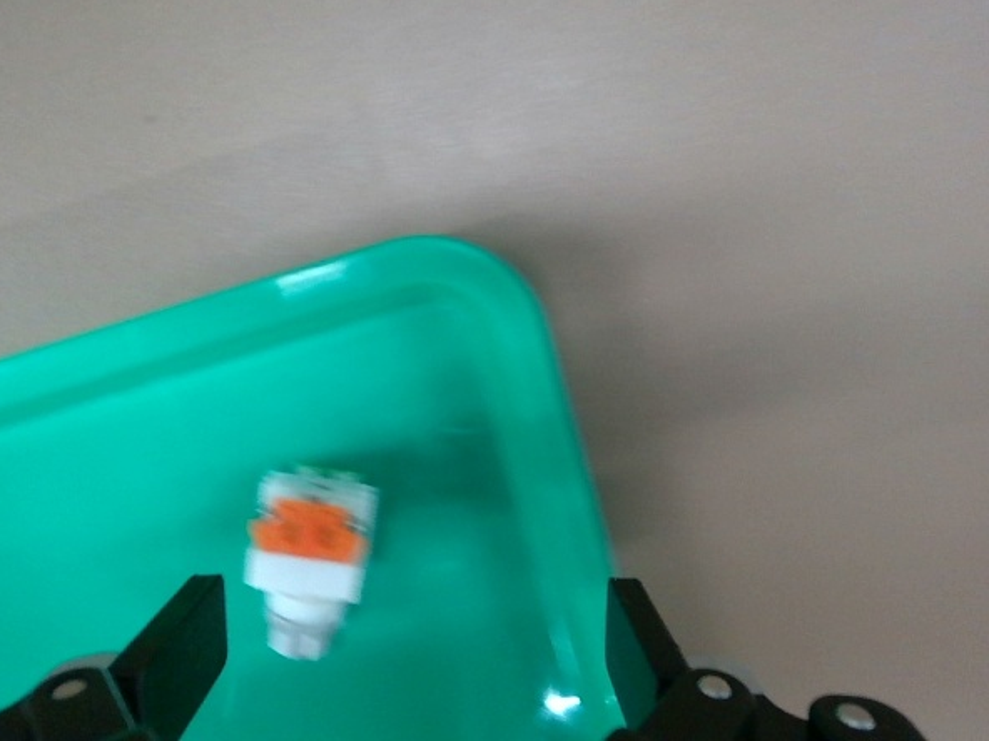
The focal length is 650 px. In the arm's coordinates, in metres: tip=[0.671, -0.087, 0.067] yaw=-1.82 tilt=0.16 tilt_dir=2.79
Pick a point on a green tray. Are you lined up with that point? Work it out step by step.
Green tray: at (92, 464)
Spot straight below the gripper: (434, 469)
Gap right in the image ≈ -0.125 m
Gap up in the image ≈ 0.003 m
Image right, in the arm's axes = (cos(yaw), sin(yaw)) = (cos(-1.82), sin(-1.82)) = (-0.247, -0.969)
Image up, in the arm's axes = (-sin(yaw), cos(yaw)) = (0.969, -0.247)
Move = gap right × image right + gap up × image up = -0.125 × (-0.247, -0.969) + 0.003 × (0.969, -0.247) = (0.034, 0.120) m
New position = tip + move = (0.671, -0.087) + (0.034, 0.120) = (0.705, 0.033) m
Length of the move = √(0.034² + 0.120²) = 0.125 m
Lined up (within 0.02 m)? 0.125 ≥ 0.02, so no
